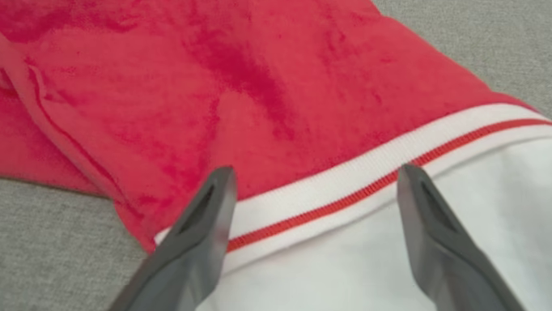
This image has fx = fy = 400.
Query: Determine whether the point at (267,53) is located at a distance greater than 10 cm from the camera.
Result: Yes
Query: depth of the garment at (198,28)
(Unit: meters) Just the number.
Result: 0.187
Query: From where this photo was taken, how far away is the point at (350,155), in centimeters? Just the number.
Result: 12.5
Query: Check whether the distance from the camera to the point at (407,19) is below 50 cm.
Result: Yes
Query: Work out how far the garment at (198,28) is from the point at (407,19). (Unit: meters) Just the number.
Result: 0.112
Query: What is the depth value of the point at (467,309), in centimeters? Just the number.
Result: 6.7
